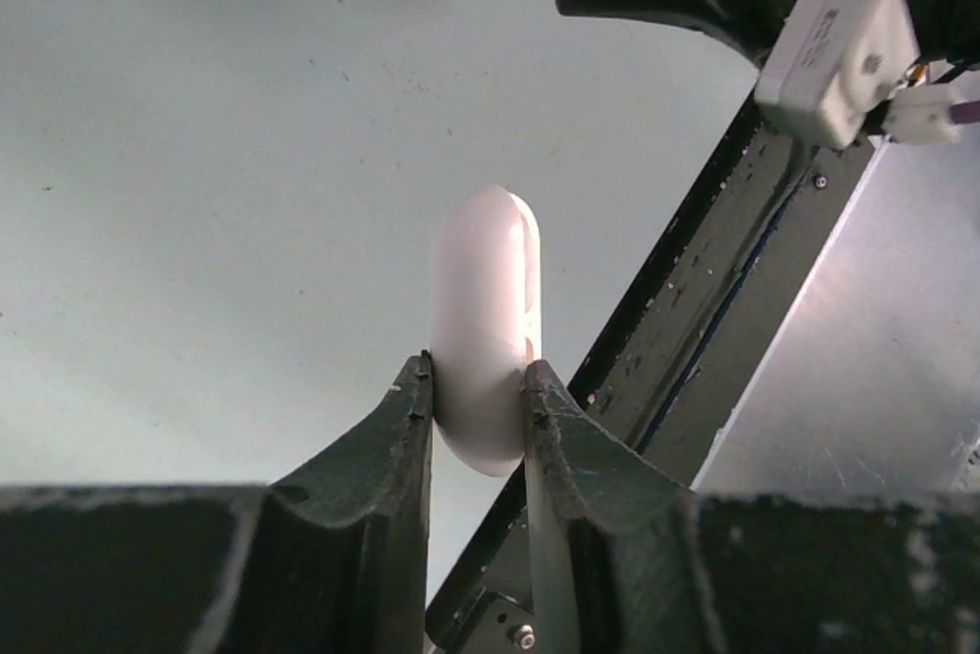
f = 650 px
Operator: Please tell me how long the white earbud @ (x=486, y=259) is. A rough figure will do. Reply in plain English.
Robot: The longest measurement of the white earbud @ (x=486, y=259) is around 6 centimeters.
